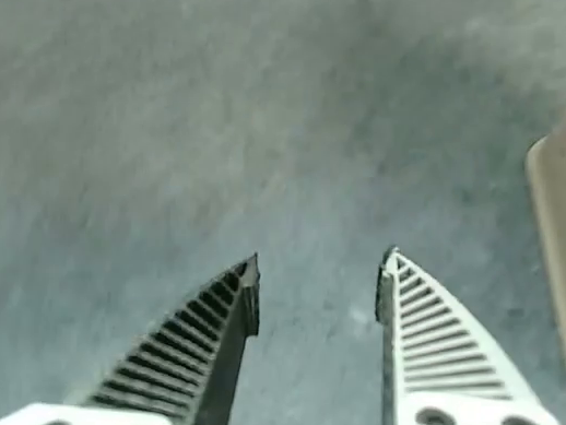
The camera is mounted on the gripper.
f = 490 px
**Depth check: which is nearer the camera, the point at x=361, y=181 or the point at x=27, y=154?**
point at x=361, y=181

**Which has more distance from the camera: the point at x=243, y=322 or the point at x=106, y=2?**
point at x=106, y=2

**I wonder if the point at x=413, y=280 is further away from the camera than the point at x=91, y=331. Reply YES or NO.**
NO

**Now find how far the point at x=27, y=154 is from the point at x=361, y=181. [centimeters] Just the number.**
23.7

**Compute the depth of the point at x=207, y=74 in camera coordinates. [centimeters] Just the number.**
34.2

